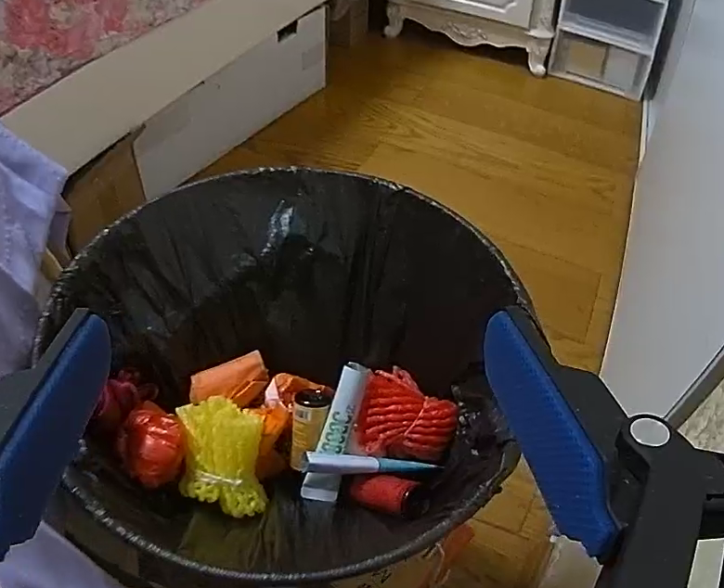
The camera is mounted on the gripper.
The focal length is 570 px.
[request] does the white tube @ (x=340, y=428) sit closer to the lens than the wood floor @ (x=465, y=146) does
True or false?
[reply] True
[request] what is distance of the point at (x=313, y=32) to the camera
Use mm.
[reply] 1356 mm
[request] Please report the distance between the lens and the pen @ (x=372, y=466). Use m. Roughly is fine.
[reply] 0.35 m
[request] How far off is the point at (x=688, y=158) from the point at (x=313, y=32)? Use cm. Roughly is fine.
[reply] 99 cm
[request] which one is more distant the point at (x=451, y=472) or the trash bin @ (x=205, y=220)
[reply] The trash bin @ (x=205, y=220)
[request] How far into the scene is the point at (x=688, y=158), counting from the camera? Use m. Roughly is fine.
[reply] 0.77 m
